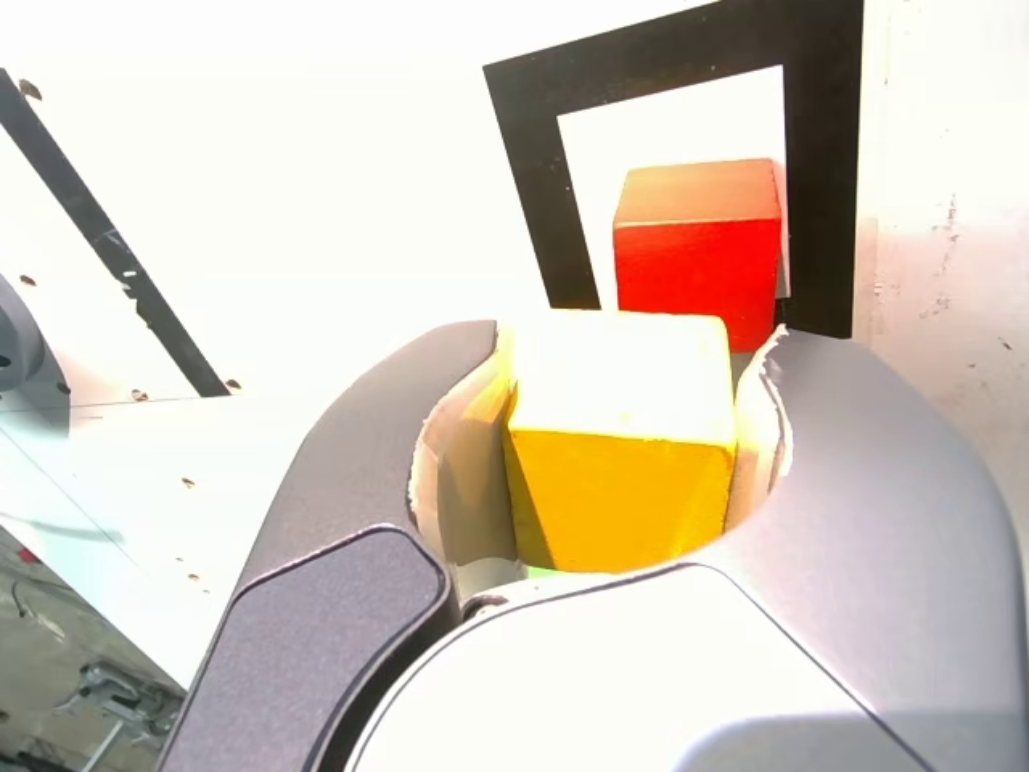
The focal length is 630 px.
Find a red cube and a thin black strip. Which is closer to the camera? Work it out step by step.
Red cube: at (698, 225), depth: about 15.3 cm
Thin black strip: at (140, 285), depth: about 27.1 cm
Depths: 15.3 < 27.1
Closer to the camera: red cube
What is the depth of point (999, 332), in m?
0.191
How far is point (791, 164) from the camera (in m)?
0.176
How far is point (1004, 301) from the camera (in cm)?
18.5
